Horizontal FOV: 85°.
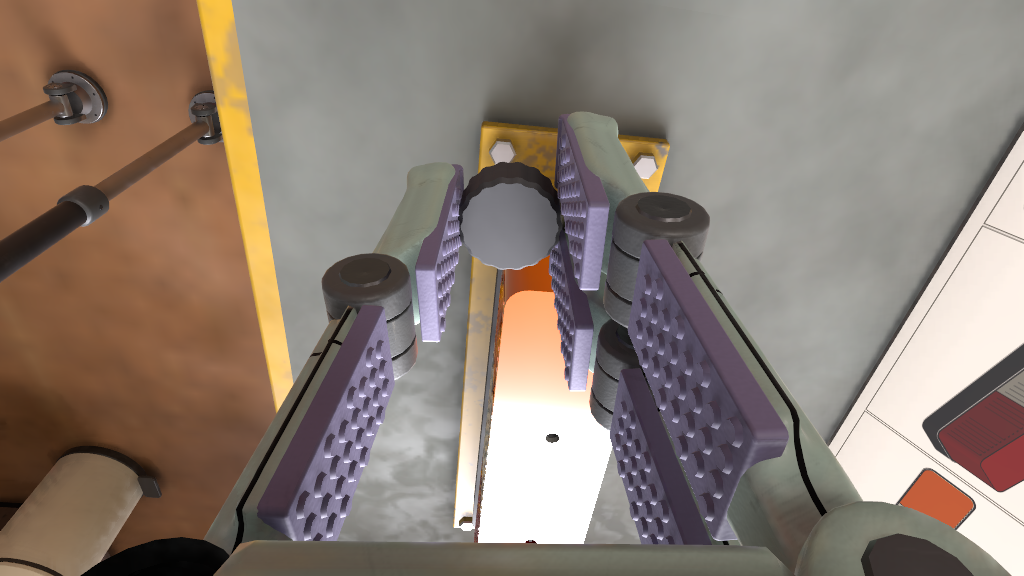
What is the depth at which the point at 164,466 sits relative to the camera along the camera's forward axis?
5.486ft

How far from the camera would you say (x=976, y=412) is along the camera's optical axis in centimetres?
30.6

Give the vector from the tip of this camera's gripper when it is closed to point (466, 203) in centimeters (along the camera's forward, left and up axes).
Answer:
(-0.1, 1.0, 0.6)

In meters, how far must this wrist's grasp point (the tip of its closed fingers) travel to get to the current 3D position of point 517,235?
0.004

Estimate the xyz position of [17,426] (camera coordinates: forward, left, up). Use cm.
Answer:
(157.4, 138.9, -38.9)

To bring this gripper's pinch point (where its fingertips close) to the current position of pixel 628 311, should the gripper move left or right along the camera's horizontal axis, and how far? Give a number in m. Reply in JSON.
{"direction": "right", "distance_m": 0.020}

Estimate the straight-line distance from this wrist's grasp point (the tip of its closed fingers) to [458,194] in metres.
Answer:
0.015

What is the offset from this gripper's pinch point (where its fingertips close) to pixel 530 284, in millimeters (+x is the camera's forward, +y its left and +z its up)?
(88, -8, -12)

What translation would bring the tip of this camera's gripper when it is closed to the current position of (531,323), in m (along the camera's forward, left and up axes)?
(0.094, -0.009, -0.027)

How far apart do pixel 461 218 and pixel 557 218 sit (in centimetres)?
2.2

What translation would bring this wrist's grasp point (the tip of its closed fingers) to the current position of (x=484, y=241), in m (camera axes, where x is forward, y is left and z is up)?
(0.005, 0.006, -0.002)

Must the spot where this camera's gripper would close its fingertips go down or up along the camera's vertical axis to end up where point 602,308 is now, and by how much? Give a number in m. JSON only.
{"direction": "down", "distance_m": 0.017}

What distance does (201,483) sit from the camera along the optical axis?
171.8 cm

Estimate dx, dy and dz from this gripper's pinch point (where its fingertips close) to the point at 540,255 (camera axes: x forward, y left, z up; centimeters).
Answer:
(0.7, -0.8, -0.5)

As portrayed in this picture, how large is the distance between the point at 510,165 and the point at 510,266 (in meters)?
0.024

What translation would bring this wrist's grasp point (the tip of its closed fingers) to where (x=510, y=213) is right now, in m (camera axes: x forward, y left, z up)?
(0.000, 0.000, 0.004)

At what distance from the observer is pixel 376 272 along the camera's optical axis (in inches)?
3.76

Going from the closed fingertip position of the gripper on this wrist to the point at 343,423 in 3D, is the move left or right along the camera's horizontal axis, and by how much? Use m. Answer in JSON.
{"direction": "left", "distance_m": 0.022}

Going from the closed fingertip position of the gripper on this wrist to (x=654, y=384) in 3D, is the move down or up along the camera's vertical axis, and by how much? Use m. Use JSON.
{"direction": "down", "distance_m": 0.027}

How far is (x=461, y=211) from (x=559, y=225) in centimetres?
2.3
